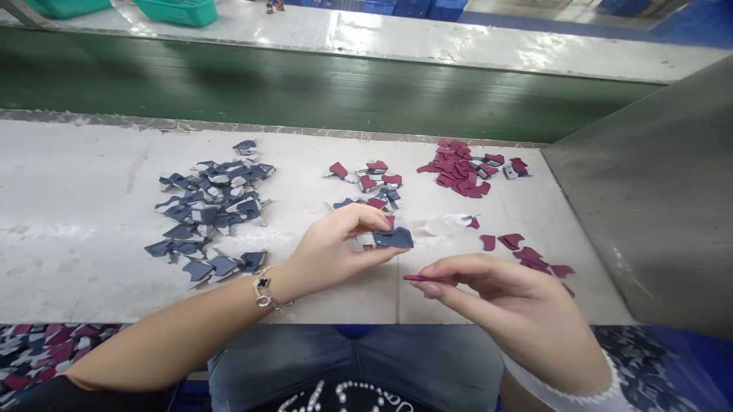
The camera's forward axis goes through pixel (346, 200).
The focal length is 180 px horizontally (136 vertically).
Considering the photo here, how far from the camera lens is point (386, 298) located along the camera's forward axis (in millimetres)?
246

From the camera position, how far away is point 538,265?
11.17 inches

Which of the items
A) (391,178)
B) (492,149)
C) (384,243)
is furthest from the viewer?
(492,149)

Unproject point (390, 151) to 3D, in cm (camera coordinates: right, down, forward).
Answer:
(8.9, -13.4, 36.6)

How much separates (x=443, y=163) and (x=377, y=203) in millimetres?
186

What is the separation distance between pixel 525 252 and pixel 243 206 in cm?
45.3

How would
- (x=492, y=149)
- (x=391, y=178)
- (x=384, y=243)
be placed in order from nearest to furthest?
(x=384, y=243) < (x=391, y=178) < (x=492, y=149)

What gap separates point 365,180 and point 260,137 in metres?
0.243

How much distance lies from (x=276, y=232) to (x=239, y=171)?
0.138m

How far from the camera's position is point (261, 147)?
0.347m

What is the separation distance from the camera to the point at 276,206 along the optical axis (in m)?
0.296

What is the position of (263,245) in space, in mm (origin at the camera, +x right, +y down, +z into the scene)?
(-126, 88, 270)

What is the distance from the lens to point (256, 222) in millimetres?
269

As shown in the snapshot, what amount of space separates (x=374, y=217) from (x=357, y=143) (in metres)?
0.269

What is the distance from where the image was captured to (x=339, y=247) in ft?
0.525

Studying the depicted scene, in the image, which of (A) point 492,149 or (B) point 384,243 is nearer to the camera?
(B) point 384,243

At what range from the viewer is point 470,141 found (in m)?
0.393

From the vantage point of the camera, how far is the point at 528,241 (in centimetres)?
30.4

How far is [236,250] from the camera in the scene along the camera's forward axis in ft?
0.865

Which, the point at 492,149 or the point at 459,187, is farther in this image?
the point at 492,149

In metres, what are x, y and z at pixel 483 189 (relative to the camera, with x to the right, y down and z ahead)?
(0.258, -0.030, 0.338)

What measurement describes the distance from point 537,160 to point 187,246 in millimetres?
680
